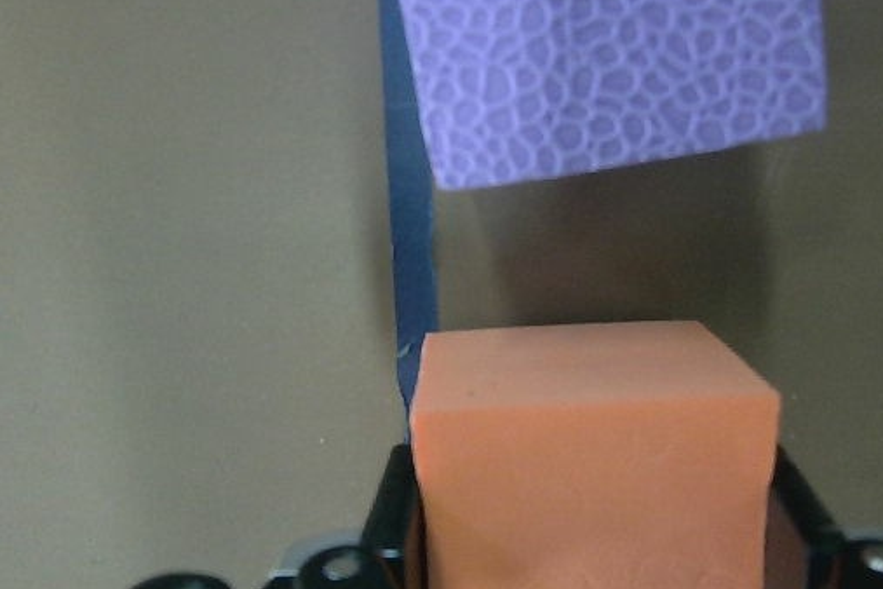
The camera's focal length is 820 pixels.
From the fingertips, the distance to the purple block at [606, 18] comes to 8.8 cm.
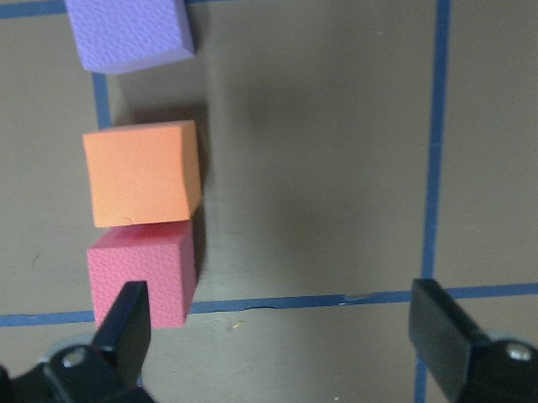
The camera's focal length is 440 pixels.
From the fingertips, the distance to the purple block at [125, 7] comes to 17.4 cm.
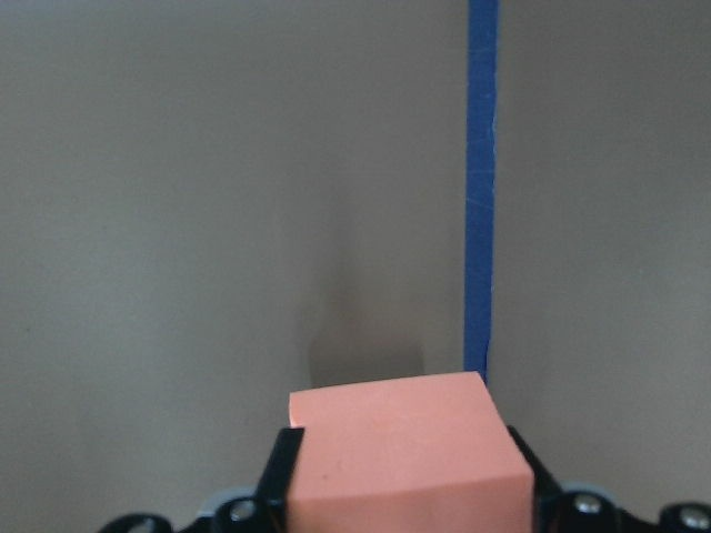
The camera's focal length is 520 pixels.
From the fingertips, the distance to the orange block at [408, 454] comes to 2.6 cm.
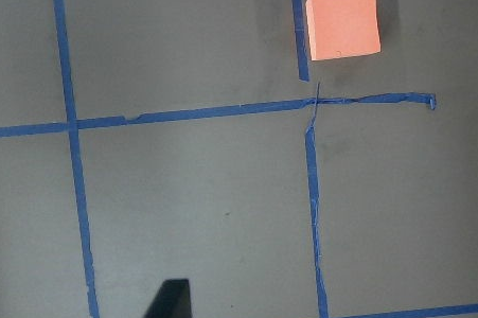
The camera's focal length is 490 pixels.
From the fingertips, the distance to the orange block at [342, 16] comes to 32.9 cm.
